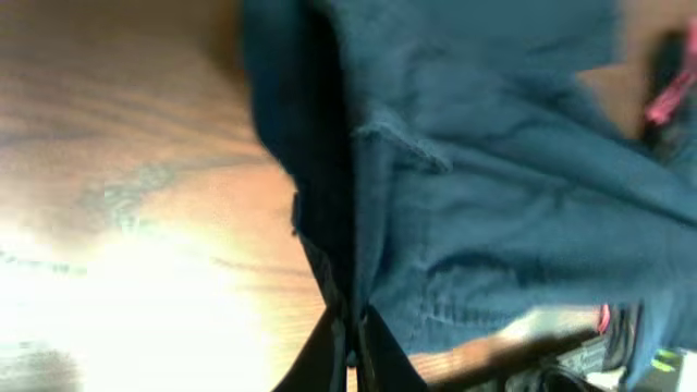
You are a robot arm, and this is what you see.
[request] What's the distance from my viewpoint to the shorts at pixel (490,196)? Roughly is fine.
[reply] Roughly 31 centimetres.
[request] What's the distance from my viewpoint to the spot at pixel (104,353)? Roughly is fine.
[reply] Roughly 19 centimetres.
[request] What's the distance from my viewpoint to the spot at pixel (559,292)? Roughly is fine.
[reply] Roughly 36 centimetres.
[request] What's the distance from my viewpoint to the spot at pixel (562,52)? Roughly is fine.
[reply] Roughly 36 centimetres.
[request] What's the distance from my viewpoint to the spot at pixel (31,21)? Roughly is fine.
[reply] Roughly 16 centimetres.
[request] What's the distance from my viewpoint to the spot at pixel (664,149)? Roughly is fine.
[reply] Roughly 48 centimetres.
